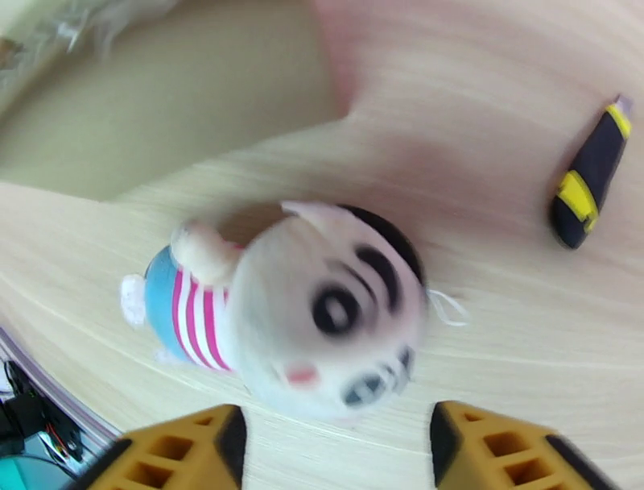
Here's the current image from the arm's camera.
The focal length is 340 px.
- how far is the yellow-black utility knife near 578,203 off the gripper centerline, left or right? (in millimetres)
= right: 174
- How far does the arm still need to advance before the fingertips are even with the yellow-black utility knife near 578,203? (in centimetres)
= 12.6
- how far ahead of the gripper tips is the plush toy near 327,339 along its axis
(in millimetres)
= 38
